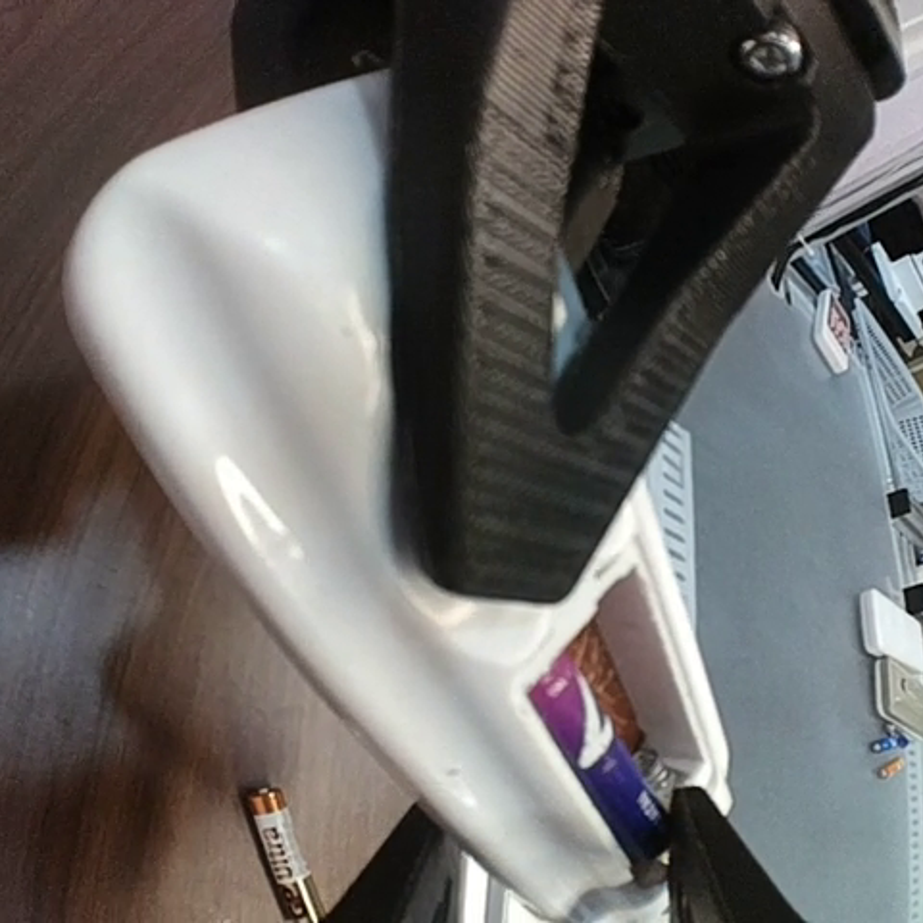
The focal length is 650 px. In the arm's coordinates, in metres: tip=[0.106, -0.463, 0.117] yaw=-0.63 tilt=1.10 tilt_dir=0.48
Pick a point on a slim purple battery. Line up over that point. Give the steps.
Slim purple battery: at (562, 697)
Where the gripper would land: (309, 793)
Gap right in the image ≈ -0.024 m, after correcting for the viewing angle (in raw pixels, the point is right of the landing spot)
Gap up in the image ≈ 0.015 m
Image right, in the arm's axes = (cos(yaw), sin(yaw)) = (cos(-0.63), sin(-0.63)) = (0.808, -0.589)
Image up, in the arm's axes = (-sin(yaw), cos(yaw)) = (0.589, 0.808)
Move = gap right * image right + gap up * image up = -0.024 * (0.808, -0.589) + 0.015 * (0.589, 0.808) = (-0.011, 0.026) m
Goal = tip + move = (0.106, -0.463) + (-0.011, 0.026) = (0.095, -0.437) m
Length of the move = sqrt((-0.011)^2 + 0.026^2) = 0.028 m
Lined up before the move (within 0.02 m)? 0.028 >= 0.02, so no
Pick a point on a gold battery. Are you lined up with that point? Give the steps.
Gold battery: at (279, 835)
Where the gripper would land: (309, 793)
Gap right in the image ≈ -0.012 m
Gap up in the image ≈ -0.012 m
Image right, in the arm's axes = (cos(yaw), sin(yaw)) = (cos(-0.63), sin(-0.63)) = (0.808, -0.589)
Image up, in the arm's axes = (-sin(yaw), cos(yaw)) = (0.589, 0.808)
Move = gap right * image right + gap up * image up = -0.012 * (0.808, -0.589) + (-0.012) * (0.589, 0.808) = (-0.017, -0.003) m
Goal = tip + move = (0.106, -0.463) + (-0.017, -0.003) = (0.089, -0.466) m
Length of the move = sqrt((-0.017)^2 + (-0.003)^2) = 0.017 m
Lined up (within 0.02 m)? 0.017 < 0.02, so yes
